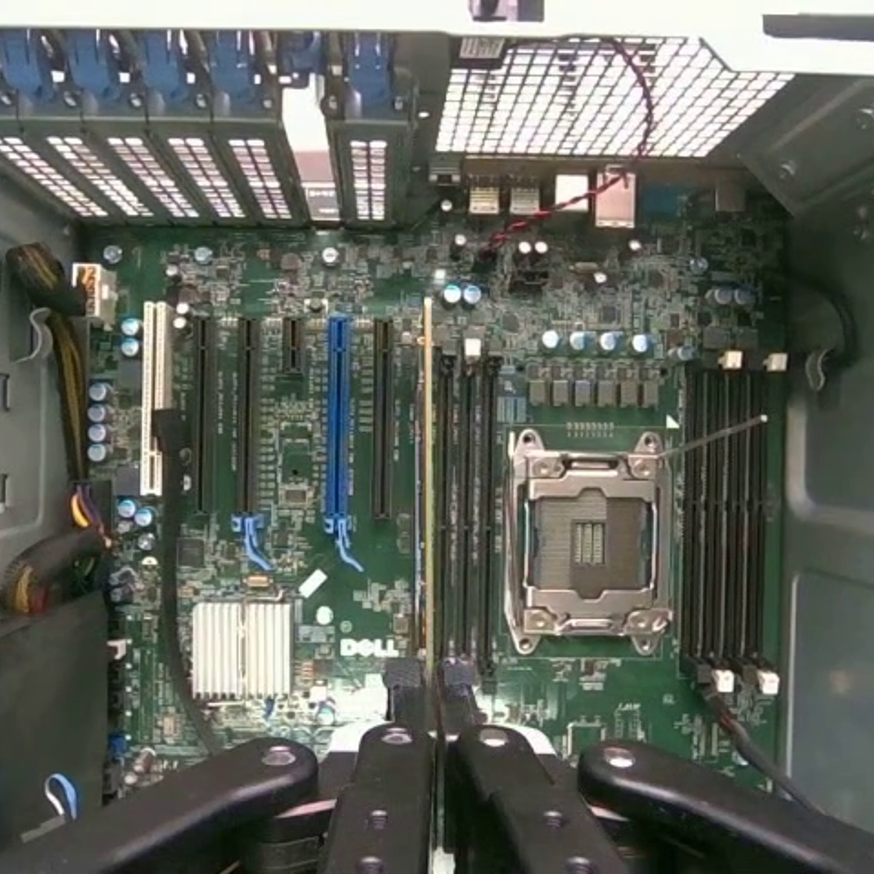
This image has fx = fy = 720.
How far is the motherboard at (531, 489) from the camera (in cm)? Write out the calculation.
True size ≈ 30.5 cm
Opposite edges: (116, 495), (778, 486)
Size in pixels = √((778 − 116)² + (495 − 486)²) = 662 px
Distance = focal length × true size / size in pixels = 720 × 30.5 / 662 = 33.2 cm
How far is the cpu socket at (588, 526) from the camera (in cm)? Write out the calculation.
True size ≈ 8.2 cm
Opposite edges: (588, 454), (588, 634)
Size in pixels = 634 − 454 = 180 px
Distance = focal length × true size / size in pixels = 720 × 8.2 / 180 = 32.8 cm
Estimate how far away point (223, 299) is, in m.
0.33
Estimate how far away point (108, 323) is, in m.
0.32
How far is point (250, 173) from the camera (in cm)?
26.6
